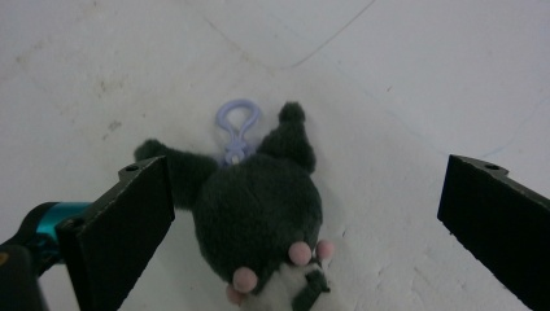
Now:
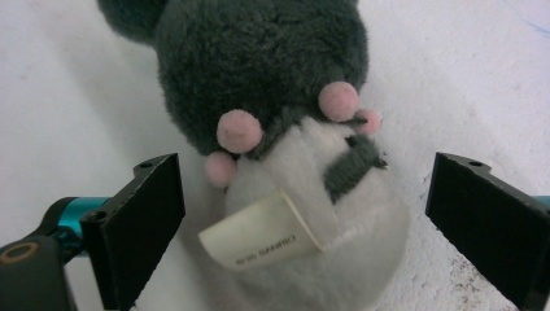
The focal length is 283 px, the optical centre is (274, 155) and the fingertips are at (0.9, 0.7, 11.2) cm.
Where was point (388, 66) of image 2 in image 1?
[346, 190]
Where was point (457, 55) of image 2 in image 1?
[392, 179]
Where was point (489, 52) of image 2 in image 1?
[416, 175]
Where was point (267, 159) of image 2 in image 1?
[261, 295]
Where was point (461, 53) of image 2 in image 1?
[395, 178]
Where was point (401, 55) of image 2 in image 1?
[354, 181]
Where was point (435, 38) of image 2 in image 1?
[376, 168]
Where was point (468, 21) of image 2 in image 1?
[399, 154]
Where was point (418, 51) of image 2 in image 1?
[365, 179]
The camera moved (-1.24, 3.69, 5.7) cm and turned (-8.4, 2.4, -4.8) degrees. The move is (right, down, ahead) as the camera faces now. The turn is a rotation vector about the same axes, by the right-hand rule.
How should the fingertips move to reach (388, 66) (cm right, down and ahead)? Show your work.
Match in image 1: (346, 190)
Lens distortion: small
With the camera's turn undone = (346, 190) rotated by (8.4, -2.4, 4.8) degrees = (332, 154)
Shift in y = 154 - 66 = 88 px
Pixels from centre = 154 - 155 = -1 px
Depth = (focal length * move down - pixels from centre * move ahead) / shift = (283 * 3.69 - (-1) * 5.7) / 88 = (1044.27 - (-5.7)) / 88 = 1049.97 / 88 = 11.9 cm
Right of the camera = (x - centre x) * depth / focal length = (388 - 274) * 11.9 / 283 = 4.8 cm
Down from the camera = (y - centre y) * depth / focal length = (66 - 155) * 11.9 / 283 = -3.7 cm
Offset = (right, down, depth) - fingertips = (4.8, -3.7, 11.9) - (0.9, 0.7, 11.2) = (3.9, -4.4, 0.7) cm
Would closing now pinch that exact spot? no
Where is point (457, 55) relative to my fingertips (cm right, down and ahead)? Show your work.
Match in image 1: (392, 179)
Lens distortion: small
With the camera's turn undone = (392, 179) rotated by (8.4, -2.4, 4.8) degrees = (377, 147)
Shift in y = 147 - 55 = 92 px
Pixels from centre = 147 - 155 = -8 px
Depth = (focal length * move down - pixels from centre * move ahead) / shift = (283 * 3.69 - (-8) * 5.7) / 92 = (1044.27 - (-45.6)) / 92 = 1089.87 / 92 = 11.8 cm
Right of the camera = (x - centre x) * depth / focal length = (457 - 274) * 11.8 / 283 = 7.6 cm
Down from the camera = (y - centre y) * depth / focal length = (55 - 155) * 11.8 / 283 = -4.2 cm
Offset = (right, down, depth) - fingertips = (7.6, -4.2, 11.8) - (0.9, 0.7, 11.2) = (6.7, -4.9, 0.6) cm
Would closing now pinch that exact spot? no
